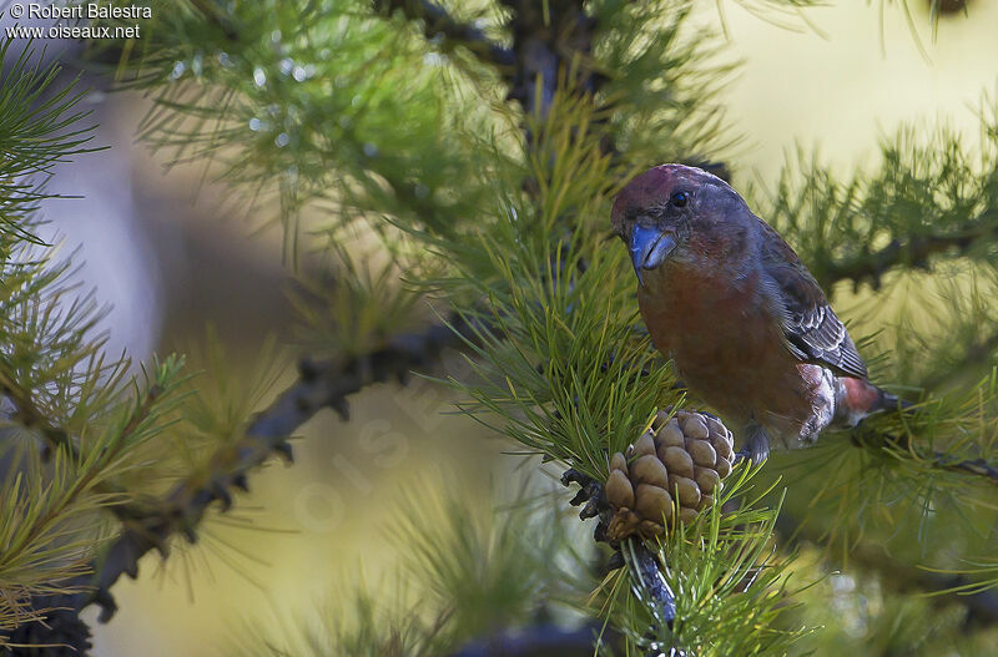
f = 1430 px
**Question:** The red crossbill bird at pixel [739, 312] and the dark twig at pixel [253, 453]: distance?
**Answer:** The straight-line distance between the red crossbill bird at pixel [739, 312] and the dark twig at pixel [253, 453] is 0.165m.

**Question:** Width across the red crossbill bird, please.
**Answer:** Width-wise, the red crossbill bird comes in at 0.054m.

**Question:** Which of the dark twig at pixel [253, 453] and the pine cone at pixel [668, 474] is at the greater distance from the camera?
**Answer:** Given the dark twig at pixel [253, 453] and the pine cone at pixel [668, 474], the farther one from the lens is the dark twig.

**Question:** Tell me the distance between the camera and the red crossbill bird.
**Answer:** The red crossbill bird appears at a camera distance of 0.473m.

